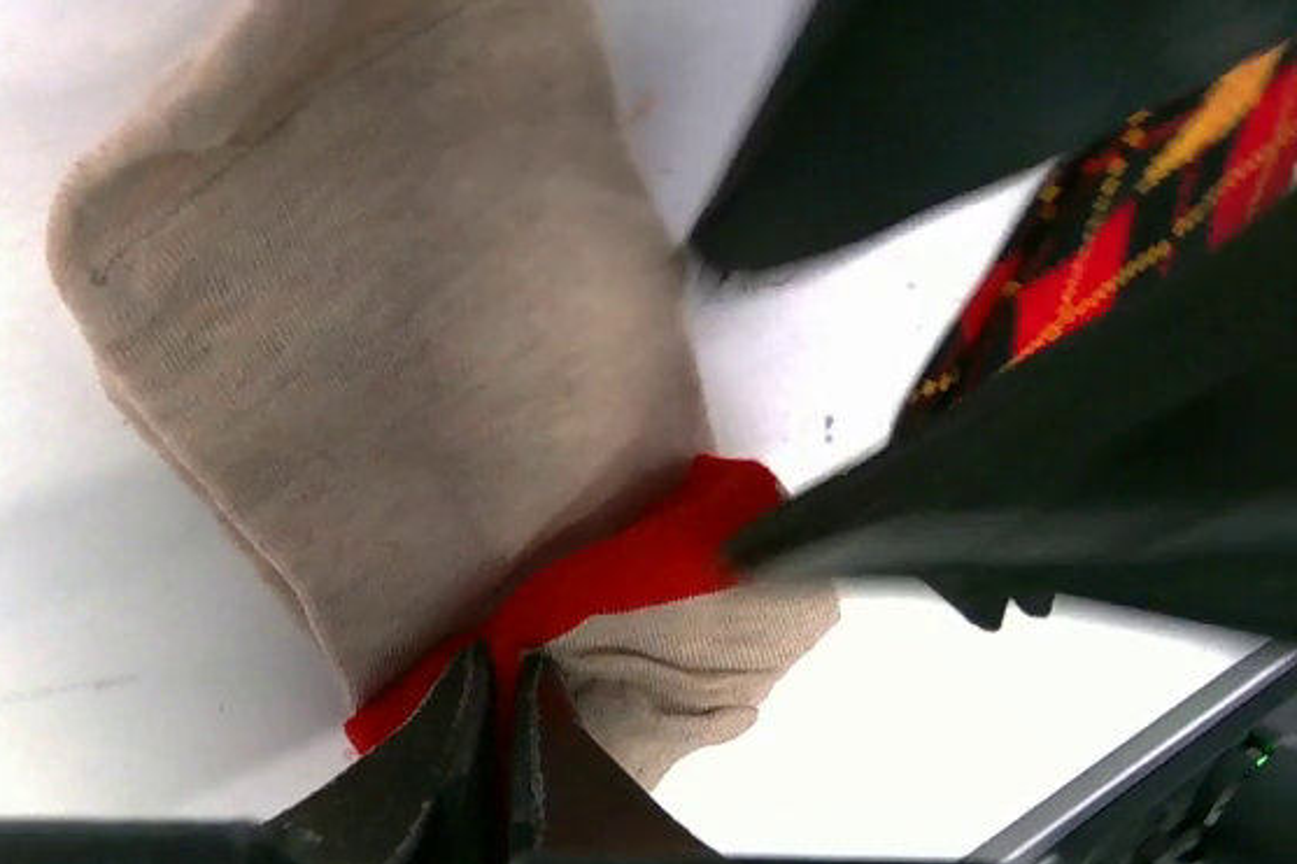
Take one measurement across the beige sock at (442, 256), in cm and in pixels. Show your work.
Actual size ≈ 8.1 cm
Edges: (161, 450), (618, 136)
Size in pixels = sqrt((618 - 161)^2 + (450 - 136)^2) = 554 px
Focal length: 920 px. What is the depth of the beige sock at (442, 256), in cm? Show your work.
Depth = focal length * actual size / size in pixels = 920 * 8.1 / 554 = 13.5 cm
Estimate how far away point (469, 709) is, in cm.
11.4
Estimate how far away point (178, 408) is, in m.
0.119
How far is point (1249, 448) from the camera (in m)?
0.053
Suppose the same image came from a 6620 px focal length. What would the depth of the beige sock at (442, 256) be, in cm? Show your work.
Depth = focal length * actual size / size in pixels = 6620 * 8.1 / 554 = 96.8 cm
